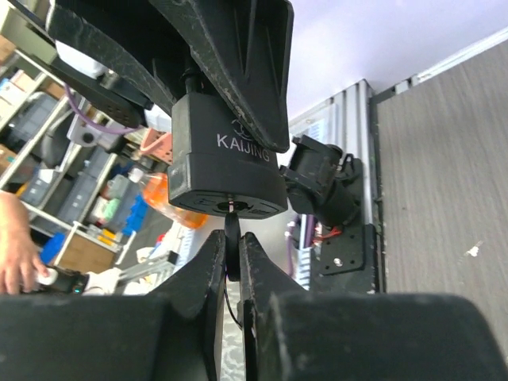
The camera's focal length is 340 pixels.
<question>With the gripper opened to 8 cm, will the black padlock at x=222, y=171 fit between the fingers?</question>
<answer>yes</answer>
